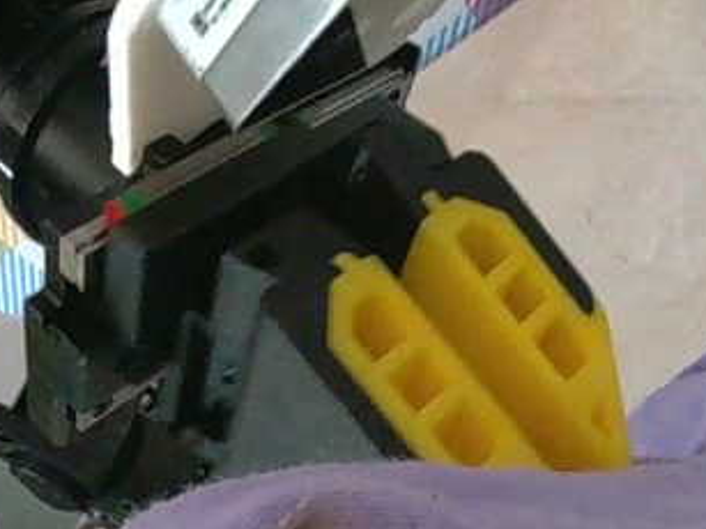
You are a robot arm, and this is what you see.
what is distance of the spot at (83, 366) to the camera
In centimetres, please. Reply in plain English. The spot at (83, 366) is at a depth of 15.8 centimeters.
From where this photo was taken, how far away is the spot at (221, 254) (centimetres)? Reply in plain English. In camera coordinates, the spot at (221, 254) has a depth of 15.8 centimeters.
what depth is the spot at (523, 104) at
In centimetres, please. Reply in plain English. From the lens, the spot at (523, 104) is about 60.1 centimeters away.
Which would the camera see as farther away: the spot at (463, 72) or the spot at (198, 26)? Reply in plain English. From the camera's viewpoint, the farther of the spot at (463, 72) and the spot at (198, 26) is the spot at (463, 72).
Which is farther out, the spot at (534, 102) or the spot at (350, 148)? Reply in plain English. Of the spot at (534, 102) and the spot at (350, 148), the one farther from the camera is the spot at (534, 102).
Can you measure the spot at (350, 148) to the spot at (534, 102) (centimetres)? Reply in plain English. The estimated distance from the spot at (534, 102) to the spot at (350, 148) is 44.1 centimeters.
